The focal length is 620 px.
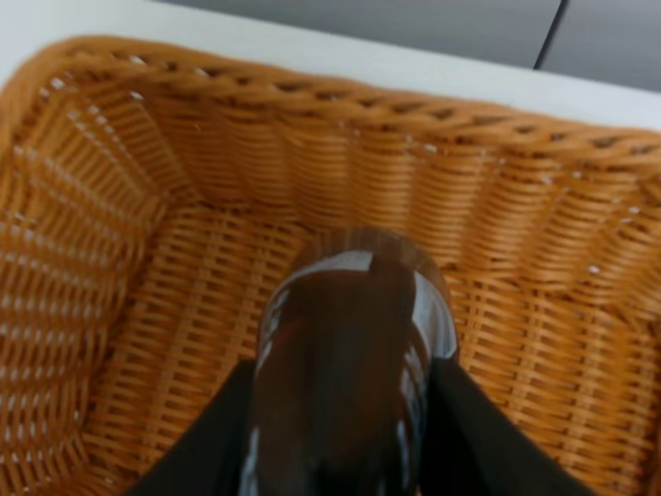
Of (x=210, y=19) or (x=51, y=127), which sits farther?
(x=210, y=19)

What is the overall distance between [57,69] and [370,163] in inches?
4.48

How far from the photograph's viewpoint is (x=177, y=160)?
259 mm

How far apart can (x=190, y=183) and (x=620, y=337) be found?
186 millimetres

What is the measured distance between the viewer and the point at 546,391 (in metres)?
0.24

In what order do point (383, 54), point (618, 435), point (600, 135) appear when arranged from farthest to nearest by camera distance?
point (383, 54)
point (600, 135)
point (618, 435)

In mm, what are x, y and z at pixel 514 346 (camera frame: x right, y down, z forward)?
(74, 37, 248)

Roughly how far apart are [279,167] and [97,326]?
10.1cm

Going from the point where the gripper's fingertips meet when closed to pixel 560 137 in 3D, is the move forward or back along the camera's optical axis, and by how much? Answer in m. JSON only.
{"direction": "forward", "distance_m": 0.070}

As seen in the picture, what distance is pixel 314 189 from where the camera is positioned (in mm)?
244

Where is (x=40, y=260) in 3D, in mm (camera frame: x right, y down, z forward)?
(-107, 3, 233)

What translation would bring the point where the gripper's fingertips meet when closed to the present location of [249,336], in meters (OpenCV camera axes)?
(-0.038, 0.004, 0.138)

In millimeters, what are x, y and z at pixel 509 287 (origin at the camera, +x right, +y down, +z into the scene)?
(73, 14, 253)

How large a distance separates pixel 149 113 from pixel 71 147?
3.2 centimetres

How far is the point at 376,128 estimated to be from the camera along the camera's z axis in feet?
0.66

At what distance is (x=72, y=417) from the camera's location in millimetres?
93

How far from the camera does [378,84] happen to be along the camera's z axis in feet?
0.98

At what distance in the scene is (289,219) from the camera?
10.50 inches

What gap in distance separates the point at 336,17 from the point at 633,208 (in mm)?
187

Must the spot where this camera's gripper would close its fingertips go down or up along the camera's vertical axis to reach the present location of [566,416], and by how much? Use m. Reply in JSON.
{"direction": "down", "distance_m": 0.032}

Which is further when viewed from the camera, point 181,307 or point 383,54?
point 383,54

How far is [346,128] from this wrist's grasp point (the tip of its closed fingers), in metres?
0.11

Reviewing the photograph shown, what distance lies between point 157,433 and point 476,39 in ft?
0.79

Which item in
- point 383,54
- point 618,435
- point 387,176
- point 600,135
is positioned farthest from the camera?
point 383,54

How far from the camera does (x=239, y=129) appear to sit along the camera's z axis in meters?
0.22

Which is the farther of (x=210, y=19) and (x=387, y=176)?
(x=210, y=19)

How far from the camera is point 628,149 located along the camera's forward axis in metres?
0.18
